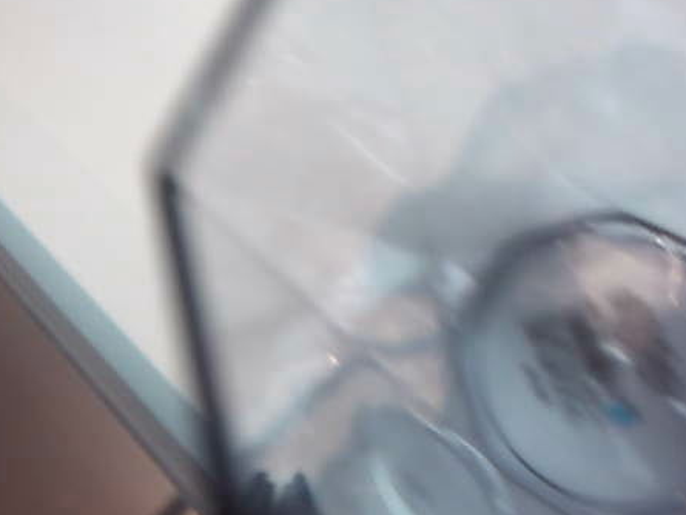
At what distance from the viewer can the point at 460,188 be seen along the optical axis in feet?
0.50

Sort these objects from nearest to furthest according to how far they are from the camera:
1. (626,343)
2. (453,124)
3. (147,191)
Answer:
(626,343), (453,124), (147,191)

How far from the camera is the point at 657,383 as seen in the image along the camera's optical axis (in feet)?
0.44

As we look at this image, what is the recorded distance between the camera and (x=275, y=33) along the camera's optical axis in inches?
6.96

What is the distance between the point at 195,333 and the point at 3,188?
2.90 inches

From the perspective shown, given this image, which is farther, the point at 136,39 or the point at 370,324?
the point at 136,39

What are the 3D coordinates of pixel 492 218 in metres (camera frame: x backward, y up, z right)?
(-0.150, 0.008, 0.032)

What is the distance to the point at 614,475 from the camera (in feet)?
0.43

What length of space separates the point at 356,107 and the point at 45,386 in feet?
0.30

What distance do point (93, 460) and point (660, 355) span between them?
4.41 inches

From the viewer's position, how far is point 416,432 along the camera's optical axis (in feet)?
0.47

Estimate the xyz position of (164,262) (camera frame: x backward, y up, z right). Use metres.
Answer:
(-0.171, -0.001, -0.044)

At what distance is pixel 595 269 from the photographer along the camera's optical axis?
14.2 centimetres

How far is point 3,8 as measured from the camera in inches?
8.15

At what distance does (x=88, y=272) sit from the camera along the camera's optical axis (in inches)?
6.94

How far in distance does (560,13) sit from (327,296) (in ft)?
0.27

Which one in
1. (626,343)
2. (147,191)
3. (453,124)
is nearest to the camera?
(626,343)

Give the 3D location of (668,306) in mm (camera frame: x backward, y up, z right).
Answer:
(-136, -9, 62)

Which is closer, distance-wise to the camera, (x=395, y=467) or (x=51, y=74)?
(x=395, y=467)

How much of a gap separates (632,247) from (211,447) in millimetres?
98

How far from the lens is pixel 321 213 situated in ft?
0.53

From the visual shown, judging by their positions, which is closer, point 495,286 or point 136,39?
point 495,286

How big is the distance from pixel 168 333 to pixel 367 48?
83 millimetres
